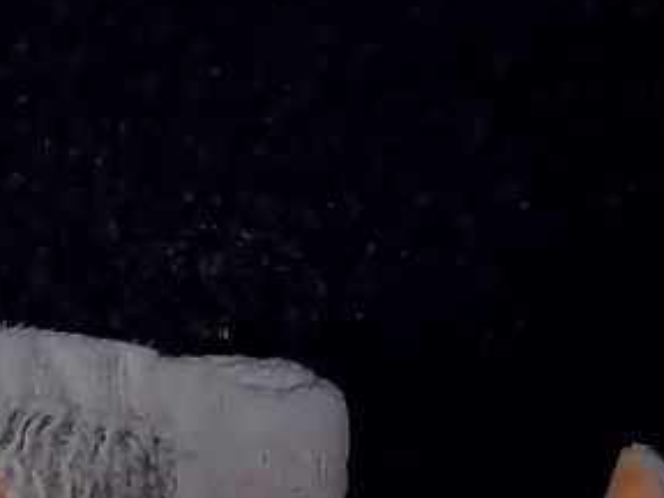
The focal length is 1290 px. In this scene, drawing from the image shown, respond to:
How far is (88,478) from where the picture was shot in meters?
0.13

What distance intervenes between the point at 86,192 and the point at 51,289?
11 mm

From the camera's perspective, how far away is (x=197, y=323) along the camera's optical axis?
124 mm

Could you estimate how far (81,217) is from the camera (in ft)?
0.42

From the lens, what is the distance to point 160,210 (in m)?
0.12

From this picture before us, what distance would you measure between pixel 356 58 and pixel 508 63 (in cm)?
1.4

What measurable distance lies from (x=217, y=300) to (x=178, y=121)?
0.02 meters

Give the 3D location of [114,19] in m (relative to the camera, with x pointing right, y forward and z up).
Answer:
(-0.022, 0.126, 0.023)

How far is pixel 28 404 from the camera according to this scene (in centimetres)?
12.9

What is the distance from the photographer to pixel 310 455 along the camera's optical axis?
119 mm

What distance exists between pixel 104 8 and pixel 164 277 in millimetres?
28

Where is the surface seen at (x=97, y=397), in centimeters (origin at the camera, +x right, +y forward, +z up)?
(-2.4, 12.7, -1.5)

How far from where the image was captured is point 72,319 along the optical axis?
0.13m

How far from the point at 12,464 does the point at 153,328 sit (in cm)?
2.2

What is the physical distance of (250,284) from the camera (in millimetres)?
122

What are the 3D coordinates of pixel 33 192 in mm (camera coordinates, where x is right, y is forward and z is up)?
(-31, 129, 6)

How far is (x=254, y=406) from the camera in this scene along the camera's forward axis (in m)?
0.12

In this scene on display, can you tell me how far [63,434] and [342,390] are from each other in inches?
1.18
